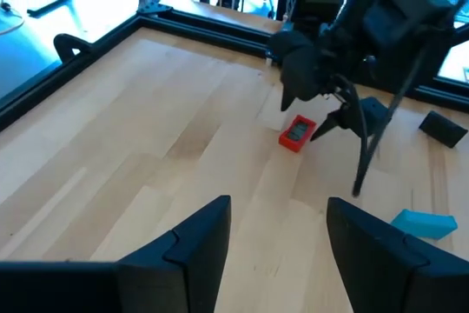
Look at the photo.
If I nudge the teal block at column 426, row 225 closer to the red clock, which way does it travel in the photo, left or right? Left
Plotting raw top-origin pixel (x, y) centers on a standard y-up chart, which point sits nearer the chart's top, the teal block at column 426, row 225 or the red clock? The teal block
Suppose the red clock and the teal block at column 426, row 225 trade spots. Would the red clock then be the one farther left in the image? No
